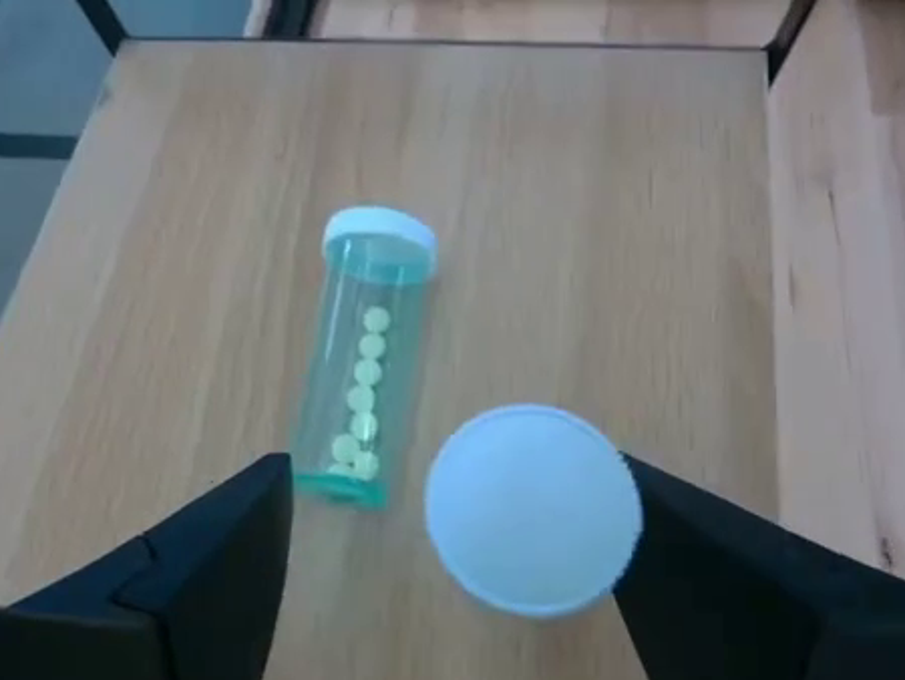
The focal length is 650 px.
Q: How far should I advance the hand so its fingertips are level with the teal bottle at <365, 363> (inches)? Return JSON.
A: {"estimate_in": 1.7}
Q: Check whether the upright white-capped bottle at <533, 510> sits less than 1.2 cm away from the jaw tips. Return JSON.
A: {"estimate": false}
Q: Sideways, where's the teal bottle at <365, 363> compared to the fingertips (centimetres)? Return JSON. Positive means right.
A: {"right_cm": -1.4}
